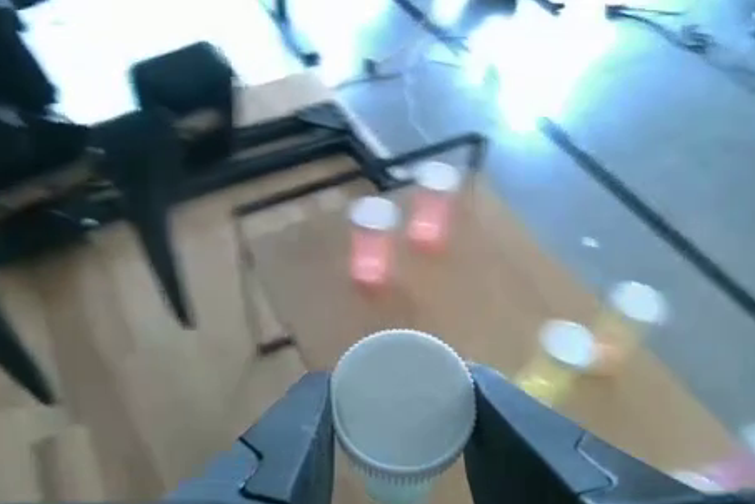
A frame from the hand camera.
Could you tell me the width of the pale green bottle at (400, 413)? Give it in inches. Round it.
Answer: 1 in.
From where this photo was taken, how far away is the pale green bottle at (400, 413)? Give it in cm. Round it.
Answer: 9 cm.
